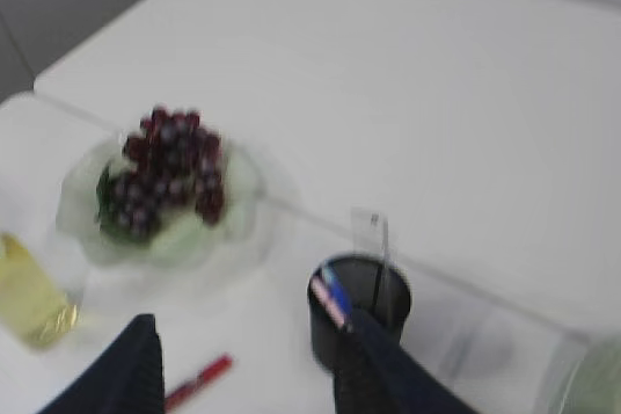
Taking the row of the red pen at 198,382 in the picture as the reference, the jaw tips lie above it.
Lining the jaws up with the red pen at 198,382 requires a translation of 40 millimetres to the left and 290 millimetres down.
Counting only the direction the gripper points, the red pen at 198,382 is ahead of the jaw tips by 313 millimetres.
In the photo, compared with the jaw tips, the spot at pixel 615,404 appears lower.
